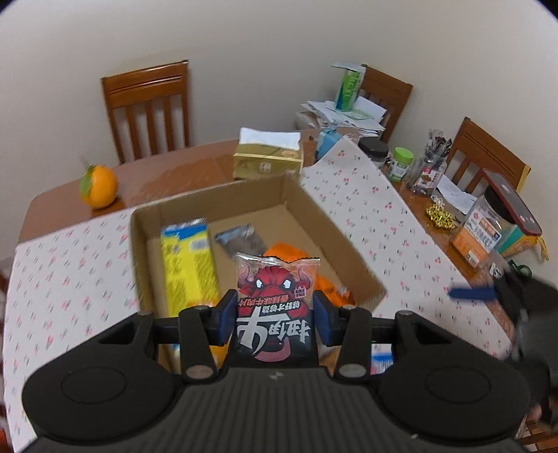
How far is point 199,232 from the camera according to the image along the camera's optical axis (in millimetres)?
351

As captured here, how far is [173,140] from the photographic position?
1.079 metres

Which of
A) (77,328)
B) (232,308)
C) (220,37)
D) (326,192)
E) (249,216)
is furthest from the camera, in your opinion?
(220,37)

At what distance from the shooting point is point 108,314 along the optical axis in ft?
0.929

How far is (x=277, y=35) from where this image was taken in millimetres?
981

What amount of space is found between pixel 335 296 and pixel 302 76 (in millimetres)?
1295

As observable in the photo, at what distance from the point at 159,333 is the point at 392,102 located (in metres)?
1.459

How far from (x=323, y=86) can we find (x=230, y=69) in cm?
55.5

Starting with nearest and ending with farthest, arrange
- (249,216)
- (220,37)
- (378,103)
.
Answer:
1. (249,216)
2. (220,37)
3. (378,103)

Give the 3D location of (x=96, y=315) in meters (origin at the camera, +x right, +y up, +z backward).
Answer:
(-0.243, -0.111, -0.278)

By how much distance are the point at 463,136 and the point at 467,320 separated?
941mm

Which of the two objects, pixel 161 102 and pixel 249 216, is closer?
pixel 249 216

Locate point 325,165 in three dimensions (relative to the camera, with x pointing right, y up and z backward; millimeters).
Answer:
(110, 152, -556)

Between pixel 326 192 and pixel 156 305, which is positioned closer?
pixel 156 305

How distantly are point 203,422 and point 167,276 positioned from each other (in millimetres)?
287

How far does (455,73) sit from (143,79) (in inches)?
53.36

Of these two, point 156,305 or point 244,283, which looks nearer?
point 244,283

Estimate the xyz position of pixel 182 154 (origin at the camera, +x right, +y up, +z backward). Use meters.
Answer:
(-0.218, 0.186, -0.563)

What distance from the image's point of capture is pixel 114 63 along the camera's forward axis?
0.750 m

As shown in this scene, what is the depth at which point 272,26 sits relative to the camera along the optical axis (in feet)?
3.086

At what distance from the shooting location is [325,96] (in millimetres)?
1350

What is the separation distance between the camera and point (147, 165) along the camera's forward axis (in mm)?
523

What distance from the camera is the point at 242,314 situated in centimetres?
13.3
